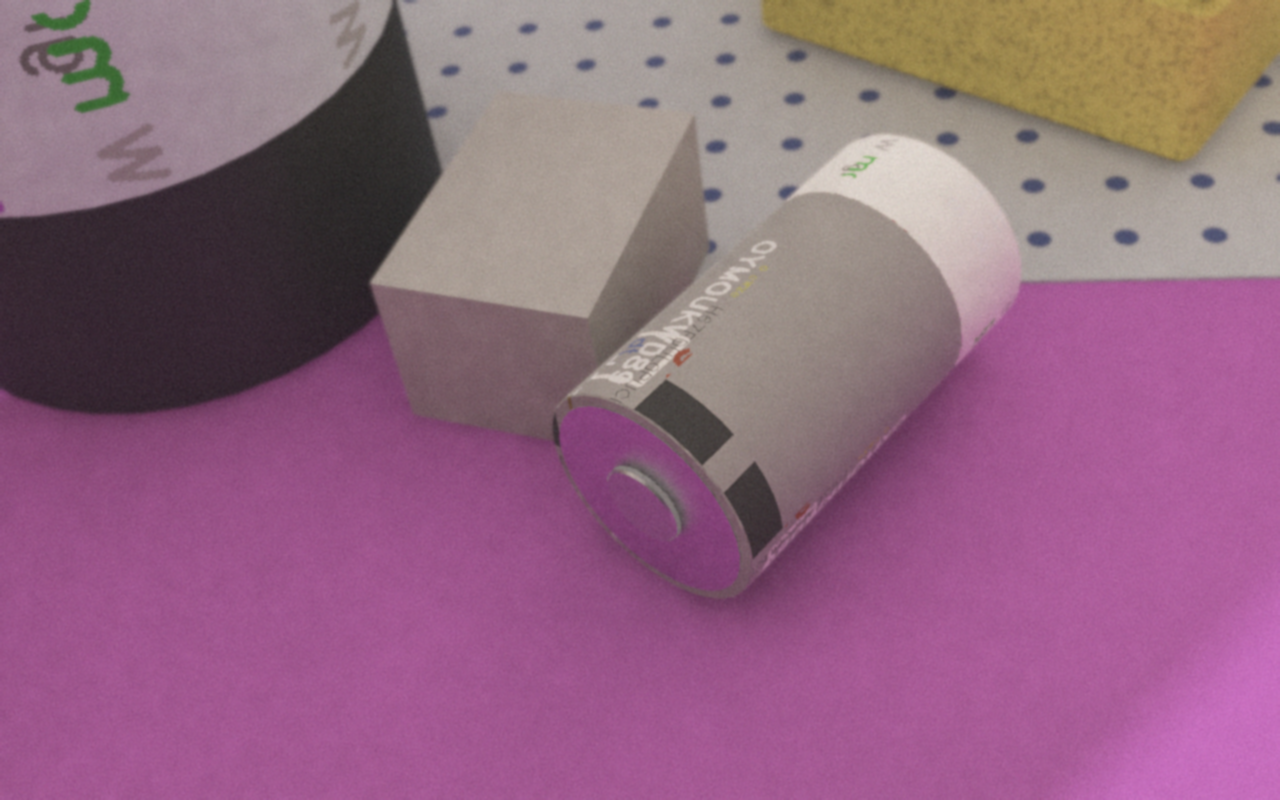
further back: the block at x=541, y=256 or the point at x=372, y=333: The point at x=372, y=333
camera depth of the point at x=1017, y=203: 248 mm
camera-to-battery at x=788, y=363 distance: 187 mm
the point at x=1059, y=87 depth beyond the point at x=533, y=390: 36 mm
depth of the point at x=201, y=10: 198 mm
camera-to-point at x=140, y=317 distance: 224 mm
